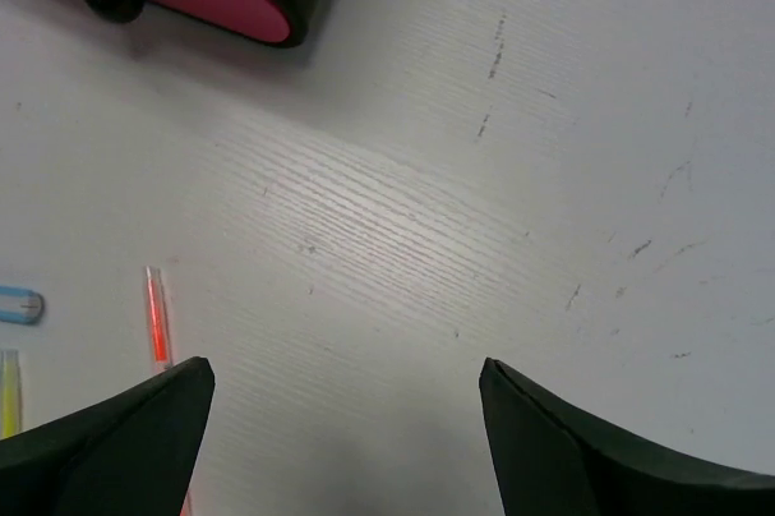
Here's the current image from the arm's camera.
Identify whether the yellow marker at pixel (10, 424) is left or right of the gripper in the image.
left
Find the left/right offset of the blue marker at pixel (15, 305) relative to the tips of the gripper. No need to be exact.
184 mm to the left
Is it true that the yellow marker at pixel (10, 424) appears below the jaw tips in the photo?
yes
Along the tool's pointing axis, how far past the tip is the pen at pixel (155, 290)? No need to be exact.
approximately 101 mm
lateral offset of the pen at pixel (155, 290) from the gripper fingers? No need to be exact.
111 mm to the left
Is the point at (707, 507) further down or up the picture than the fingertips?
down
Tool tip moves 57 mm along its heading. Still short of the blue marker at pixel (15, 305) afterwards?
yes
